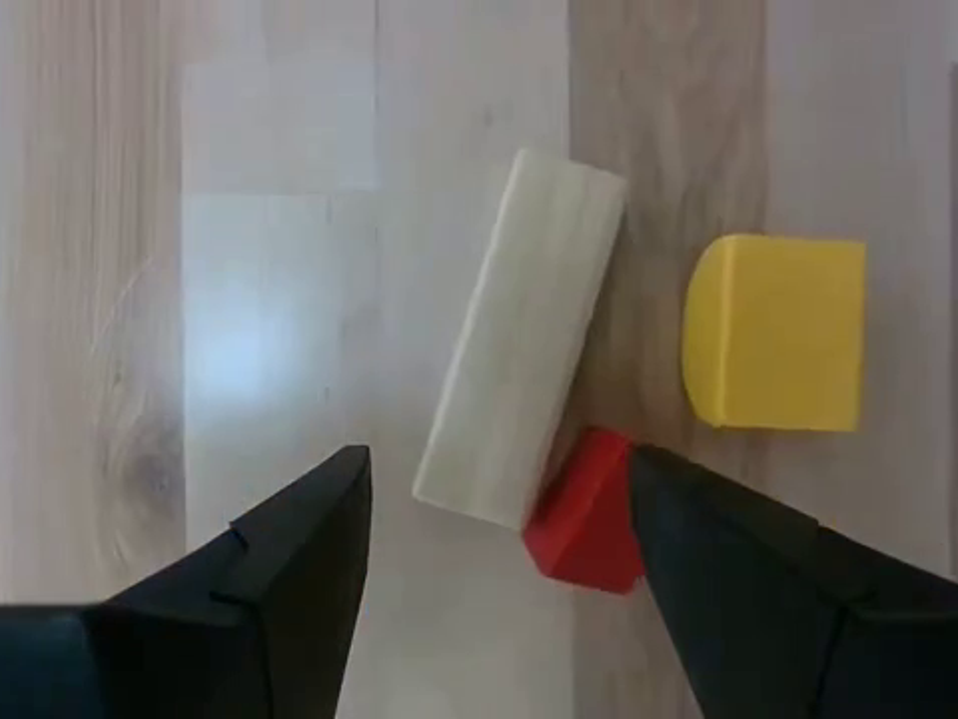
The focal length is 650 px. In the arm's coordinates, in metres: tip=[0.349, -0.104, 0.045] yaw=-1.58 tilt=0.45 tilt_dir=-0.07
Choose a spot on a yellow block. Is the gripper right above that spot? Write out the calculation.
Yellow block: at (777, 334)
Spot straight below the gripper: (485, 470)
Error right in the image ≈ 0.058 m
Error up in the image ≈ 0.028 m
Image right, in the arm's axes = (cos(yaw), sin(yaw)) = (cos(-1.58), sin(-1.58)) = (-0.009, -1.000)
Image up, in the arm's axes = (-sin(yaw), cos(yaw)) = (1.000, -0.009)
Move = error right · image right + error up · image up = 0.058 · (-0.009, -1.000) + 0.028 · (1.000, -0.009) = (0.027, -0.058) m
Goal = tip + move = (0.349, -0.104) + (0.027, -0.058) = (0.376, -0.162) m
Distance to move = √(0.027² + (-0.058)²) = 0.064 m
Lined up (within 0.02 m)? 0.064 ≥ 0.02, so no
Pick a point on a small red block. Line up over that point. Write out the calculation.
Small red block: at (581, 514)
Spot straight below the gripper: (485, 470)
Error right in the image ≈ 0.018 m
Error up in the image ≈ -0.009 m
Image right, in the arm's axes = (cos(yaw), sin(yaw)) = (cos(-1.58), sin(-1.58)) = (-0.009, -1.000)
Image up, in the arm's axes = (-sin(yaw), cos(yaw)) = (1.000, -0.009)
Move = error right · image right + error up · image up = 0.018 · (-0.009, -1.000) + (-0.009) · (1.000, -0.009) = (-0.009, -0.018) m
Goal = tip + move = (0.349, -0.104) + (-0.009, -0.018) = (0.340, -0.122) m
Distance to move = √((-0.009)² + (-0.018)²) = 0.02012 m
Lined up to begin with (within 0.02 m)? 0.02012 ≥ 0.02, so no
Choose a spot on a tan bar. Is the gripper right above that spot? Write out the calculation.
Tan bar: at (517, 342)
Spot straight below the gripper: (485, 470)
Error right in the image ≈ 0.007 m
Error up in the image ≈ 0.026 m
Image right, in the arm's axes = (cos(yaw), sin(yaw)) = (cos(-1.58), sin(-1.58)) = (-0.009, -1.000)
Image up, in the arm's axes = (-sin(yaw), cos(yaw)) = (1.000, -0.009)
Move = error right · image right + error up · image up = 0.007 · (-0.009, -1.000) + 0.026 · (1.000, -0.009) = (0.026, -0.007) m
Goal = tip + move = (0.349, -0.104) + (0.026, -0.007) = (0.375, -0.111) m
Distance to move = √(0.026² + (-0.007)²) = 0.027 m
Lined up (within 0.02 m)? 0.027 ≥ 0.02, so no
